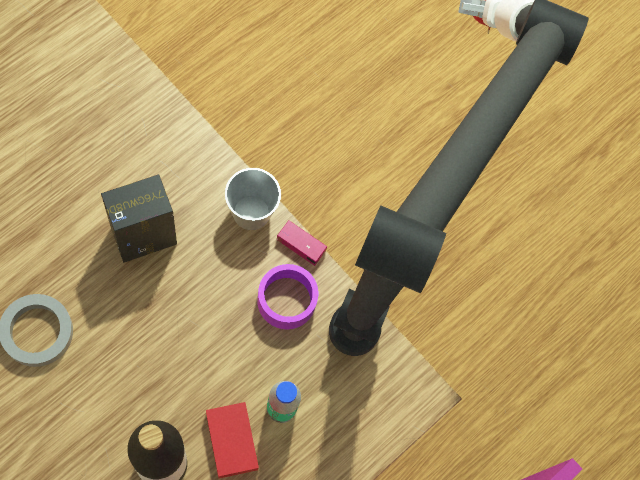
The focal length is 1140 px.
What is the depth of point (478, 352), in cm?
269.6
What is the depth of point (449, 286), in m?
2.74
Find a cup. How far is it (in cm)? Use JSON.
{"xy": [252, 197], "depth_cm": 186.1}
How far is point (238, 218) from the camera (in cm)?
178.0
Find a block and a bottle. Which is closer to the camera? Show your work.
Block: at (232, 440), depth ≈ 171.1 cm
Bottle: at (157, 451), depth ≈ 147.5 cm
Depths: 147.5 < 171.1
Answer: bottle
